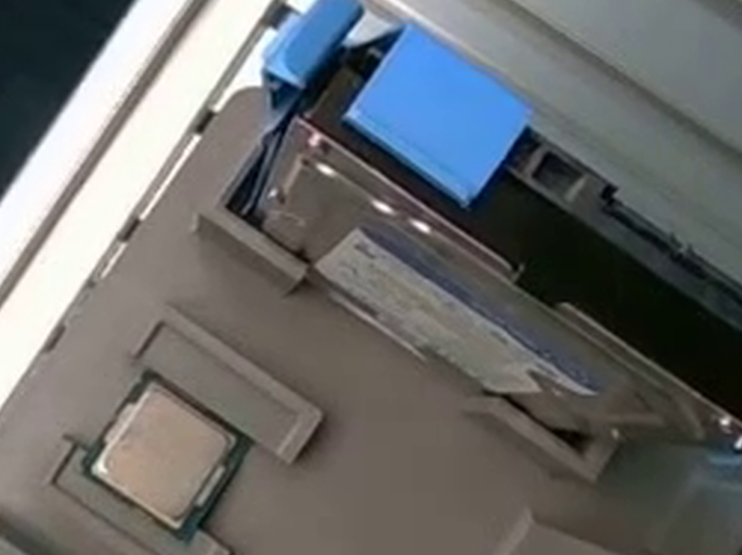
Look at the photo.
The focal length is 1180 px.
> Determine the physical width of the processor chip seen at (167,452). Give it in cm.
Approximately 3.6 cm
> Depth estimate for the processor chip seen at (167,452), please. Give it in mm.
Approximately 336 mm
